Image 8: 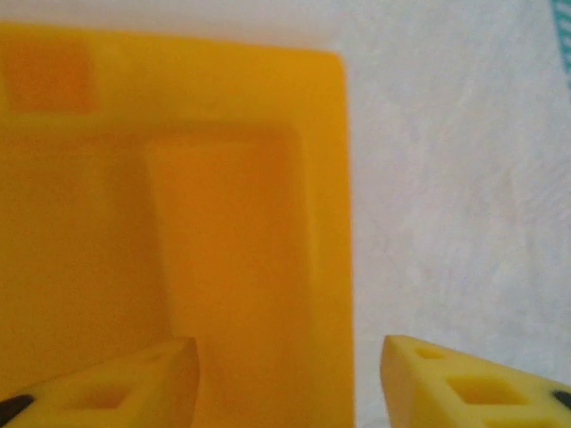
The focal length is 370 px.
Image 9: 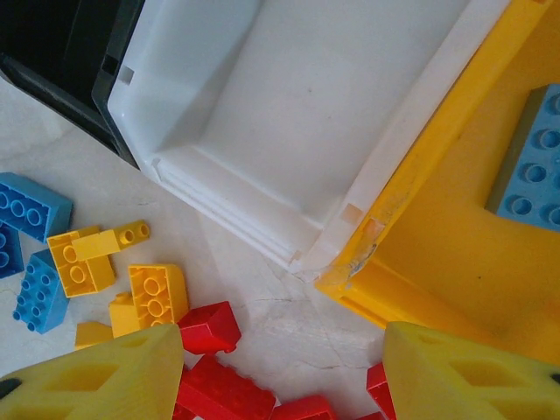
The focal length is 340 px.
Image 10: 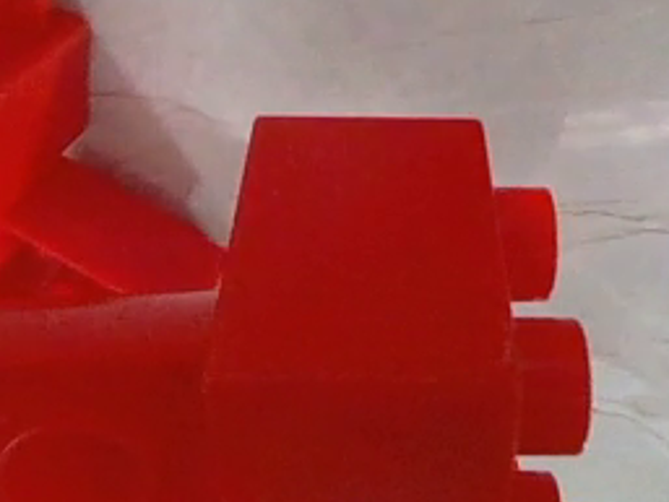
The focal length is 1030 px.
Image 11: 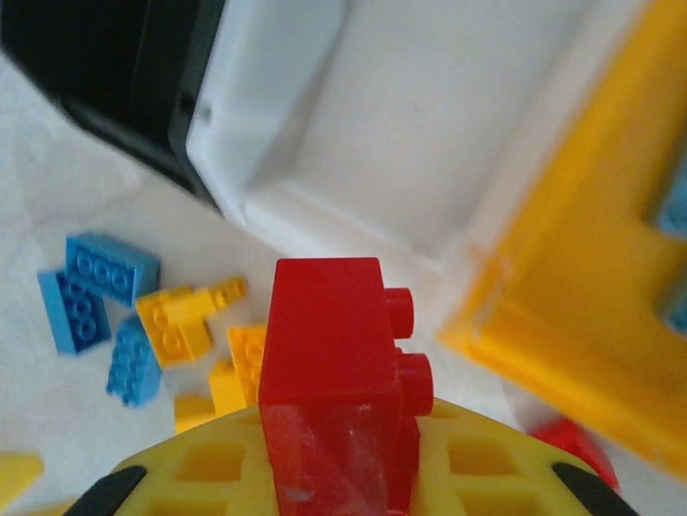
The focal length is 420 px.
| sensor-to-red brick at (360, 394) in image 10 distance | 6 centimetres. |
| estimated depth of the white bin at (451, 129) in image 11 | 20 centimetres. |
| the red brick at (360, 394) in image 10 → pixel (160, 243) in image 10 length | 10 centimetres. |
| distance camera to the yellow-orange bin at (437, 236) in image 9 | 20 centimetres. |
